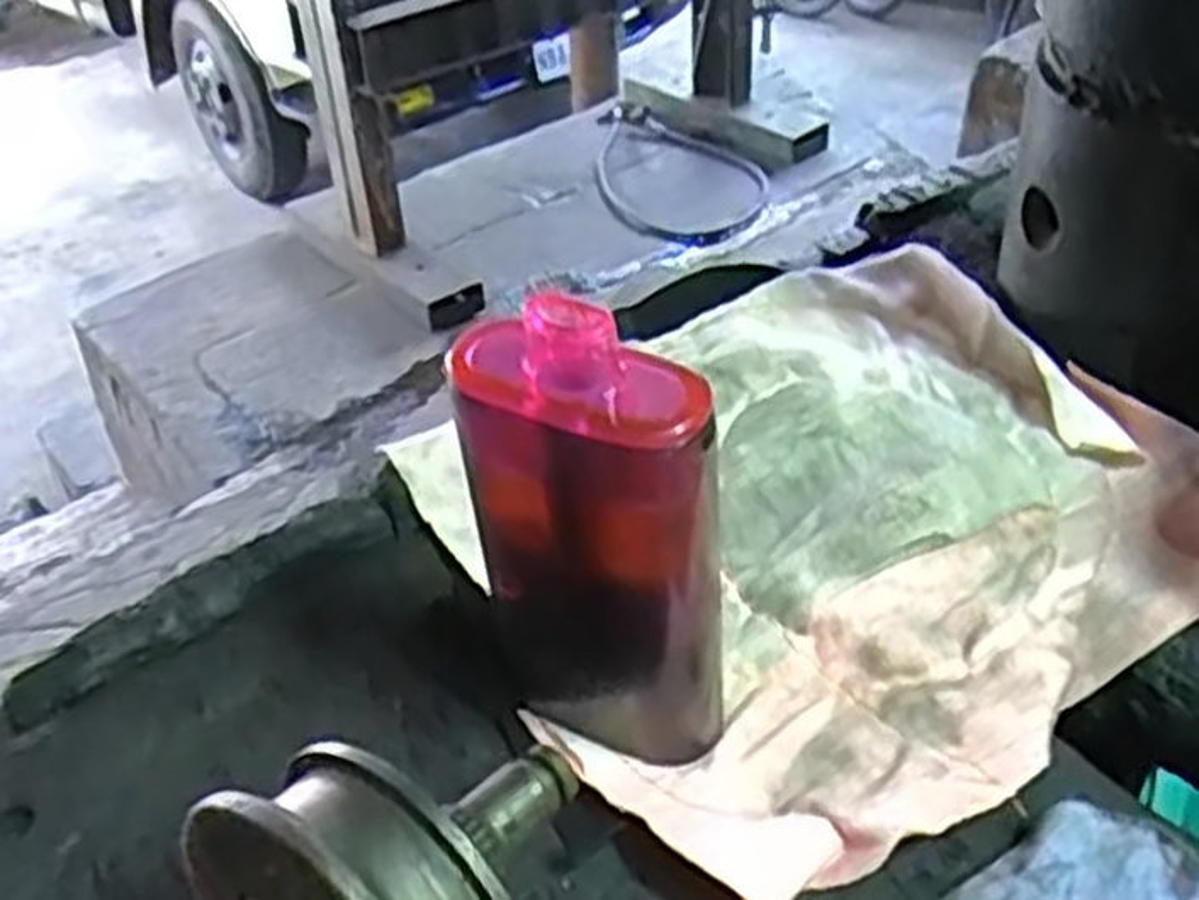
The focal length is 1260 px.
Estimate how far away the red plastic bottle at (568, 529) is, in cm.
23.2
